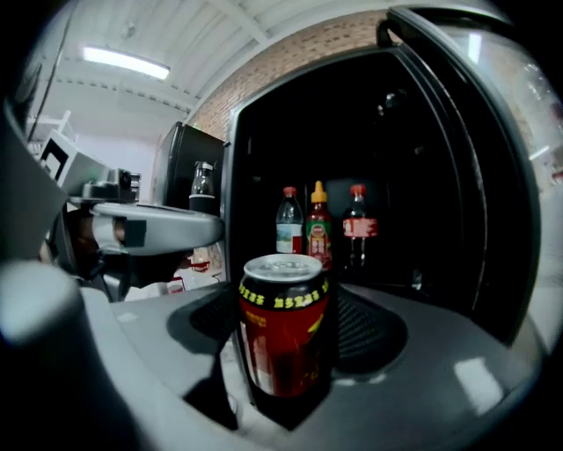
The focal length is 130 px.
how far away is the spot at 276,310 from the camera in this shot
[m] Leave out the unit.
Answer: 0.064
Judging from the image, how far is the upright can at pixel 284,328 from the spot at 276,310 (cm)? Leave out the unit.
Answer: 1.3
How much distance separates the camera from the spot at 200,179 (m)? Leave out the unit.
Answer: 0.426
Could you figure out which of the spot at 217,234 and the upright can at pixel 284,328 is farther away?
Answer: spot at 217,234
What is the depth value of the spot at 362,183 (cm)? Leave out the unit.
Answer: 38.4
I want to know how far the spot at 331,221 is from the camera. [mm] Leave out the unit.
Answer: 244
